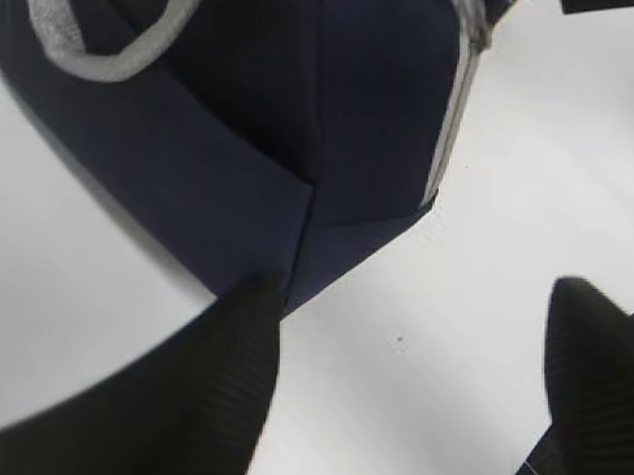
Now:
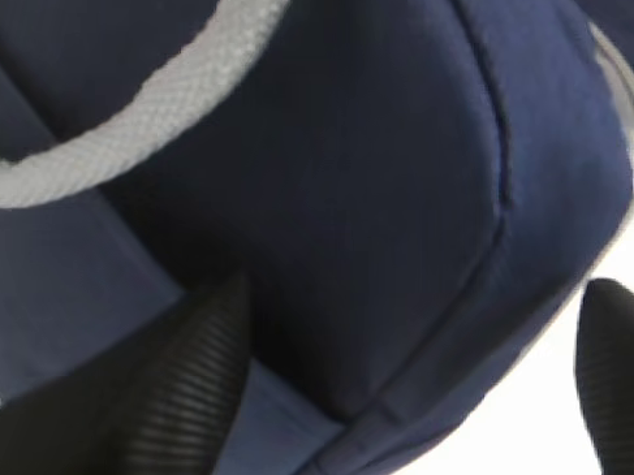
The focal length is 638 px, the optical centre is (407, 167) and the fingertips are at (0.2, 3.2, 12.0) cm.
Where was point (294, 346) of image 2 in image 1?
[287, 143]
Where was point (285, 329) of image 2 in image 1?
[281, 134]
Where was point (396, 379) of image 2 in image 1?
[323, 144]
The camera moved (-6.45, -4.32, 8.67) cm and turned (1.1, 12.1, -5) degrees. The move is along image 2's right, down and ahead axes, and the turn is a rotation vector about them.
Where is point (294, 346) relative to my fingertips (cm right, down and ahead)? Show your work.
Match in image 1: (287, 143)
Lens distortion: small
Corrected for the turn = (287, 143) rotated by (-1.1, -12.1, 5) degrees = (142, 137)
Disparity in y = 137 - 346 = -209 px
Pixels from centre = 137 - 167 = -30 px
Depth = (focal length · move down - pixels from centre · move ahead) / disparity = (638 · (-4.32) - (-30) · 8.67) / (-209) = (-2756.16 - (-260.1)) / (-209) = -2496.06 / (-209) = 11.9 cm
Right of the camera = (x - centre x) · depth / focal length = (294 - 407) · 11.9 / 638 = -2.1 cm
Down from the camera = (y - centre y) · depth / focal length = (346 - 167) · 11.9 / 638 = 3.3 cm
Offset = (right, down, depth) - fingertips = (-2.1, 3.3, 11.9) - (0.2, 3.2, 12.0) = (-2.3, 0.1, -0.1) cm
Would closing now pinch that exact spot? maybe
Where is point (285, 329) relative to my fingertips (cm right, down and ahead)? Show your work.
Match in image 1: (281, 134)
Lens distortion: small
Corrected for the turn = (281, 134) rotated by (-1.1, -12.1, 5) degrees = (136, 127)
Disparity in y = 127 - 329 = -202 px
Pixels from centre = 127 - 167 = -40 px
Depth = (focal length · move down - pixels from centre · move ahead) / disparity = (638 · (-4.32) - (-40) · 8.67) / (-202) = (-2756.16 - (-346.8)) / (-202) = -2409.36 / (-202) = 11.9 cm
Right of the camera = (x - centre x) · depth / focal length = (285 - 407) · 11.9 / 638 = -2.3 cm
Down from the camera = (y - centre y) · depth / focal length = (329 - 167) · 11.9 / 638 = 3.0 cm
Offset = (right, down, depth) - fingertips = (-2.3, 3.0, 11.9) - (0.2, 3.2, 12.0) = (-2.5, -0.2, -0.1) cm
Would closing now pinch that exact spot? maybe
